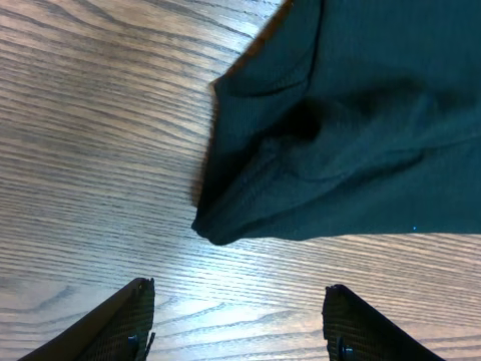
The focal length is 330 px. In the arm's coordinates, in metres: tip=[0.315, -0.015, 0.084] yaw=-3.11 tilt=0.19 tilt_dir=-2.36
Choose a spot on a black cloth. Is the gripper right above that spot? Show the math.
Black cloth: pixel (388, 130)
Going straight down, the gripper lands at: (218, 193)
Gap right in the picture ≈ 0.086 m
Gap up in the picture ≈ 0.034 m
Picture right, in the arm's axes = (cos(yaw), sin(yaw)) = (cos(-3.11), sin(-3.11)) = (-1.000, -0.032)
Picture up, in the arm's axes = (-sin(yaw), cos(yaw)) = (0.032, -1.000)
Move = gap right × picture right + gap up × picture up = 0.086 × (-1.000, -0.032) + 0.034 × (0.032, -1.000) = (-0.085, -0.037) m
Target = tip + move = (0.315, -0.015) + (-0.085, -0.037) = (0.230, -0.052) m
Length of the move = √((-0.085)² + (-0.037)²) = 0.093 m
Lined up (within 0.02 m)? 0.093 ≥ 0.02, so no
